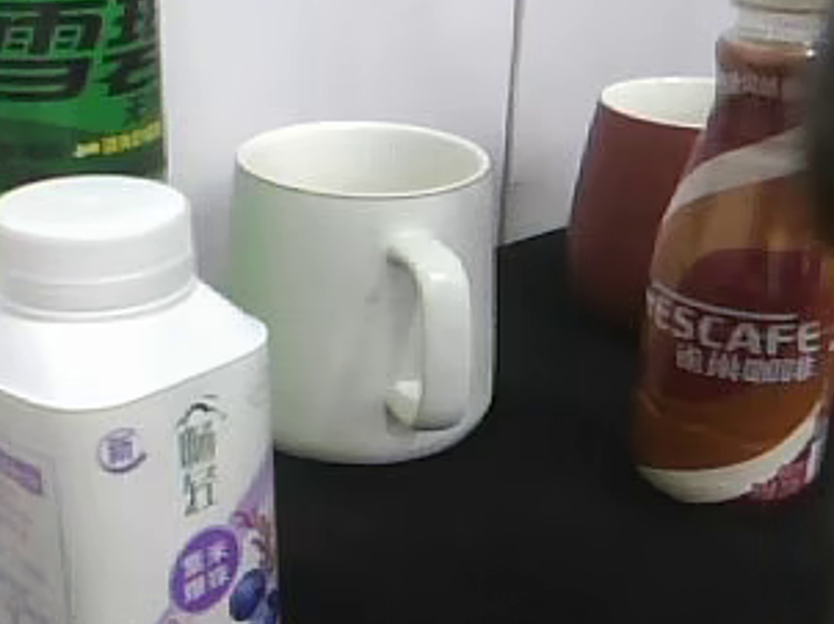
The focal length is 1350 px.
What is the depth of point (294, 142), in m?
0.45
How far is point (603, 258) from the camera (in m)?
0.52
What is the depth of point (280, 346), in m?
0.41
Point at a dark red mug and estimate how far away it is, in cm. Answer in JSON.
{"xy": [639, 189], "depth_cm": 50.3}
